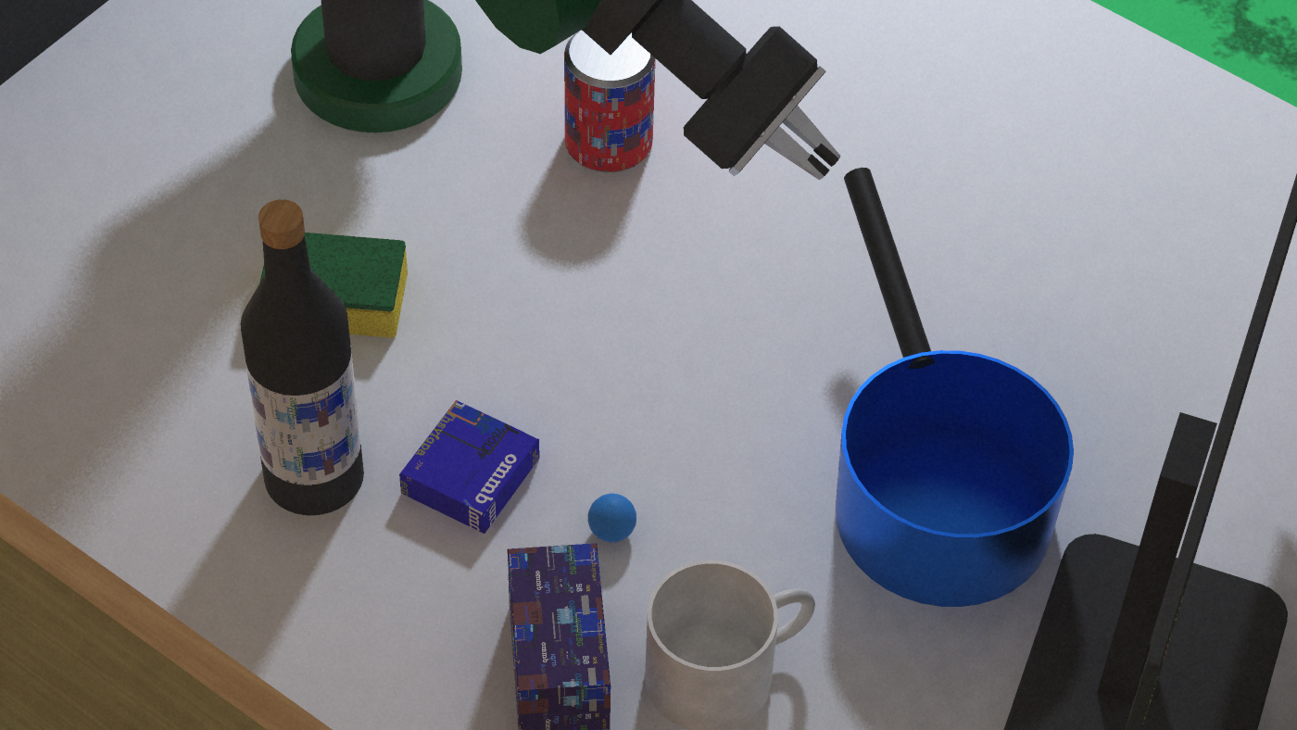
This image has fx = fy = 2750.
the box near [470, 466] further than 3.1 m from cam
No
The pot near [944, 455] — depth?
2.12 m
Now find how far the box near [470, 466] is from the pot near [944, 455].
0.37 m
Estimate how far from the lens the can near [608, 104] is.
2.22 m
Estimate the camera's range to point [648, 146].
2.30 m
